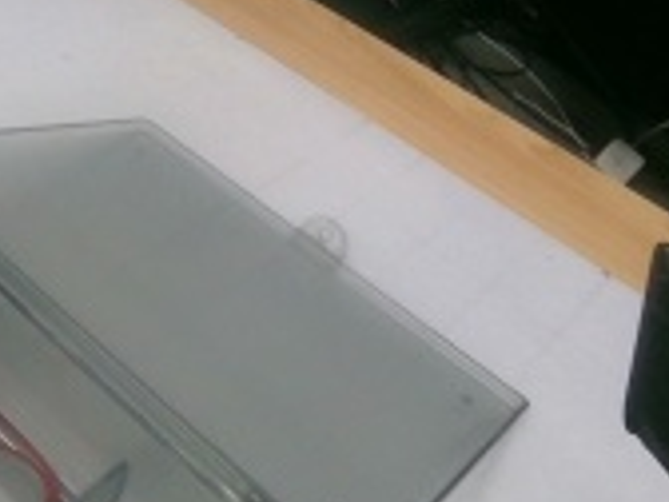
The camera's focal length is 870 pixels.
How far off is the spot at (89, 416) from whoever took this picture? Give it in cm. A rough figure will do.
about 21cm
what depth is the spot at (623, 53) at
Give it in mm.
about 1729mm
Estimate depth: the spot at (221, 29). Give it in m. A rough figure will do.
about 0.42m
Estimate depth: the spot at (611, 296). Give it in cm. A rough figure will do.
about 35cm
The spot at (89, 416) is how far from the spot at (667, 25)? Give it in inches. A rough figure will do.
about 64in
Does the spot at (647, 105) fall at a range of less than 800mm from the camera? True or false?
false
